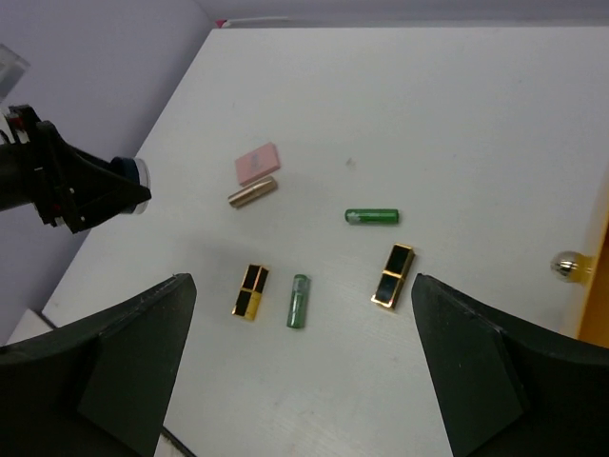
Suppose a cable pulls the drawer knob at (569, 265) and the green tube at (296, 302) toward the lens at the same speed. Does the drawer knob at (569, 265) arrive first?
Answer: Yes.
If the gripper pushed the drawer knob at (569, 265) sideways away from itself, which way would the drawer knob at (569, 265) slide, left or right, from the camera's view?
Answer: Right.
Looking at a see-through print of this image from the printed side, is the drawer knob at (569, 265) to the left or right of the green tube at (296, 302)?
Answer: Right.
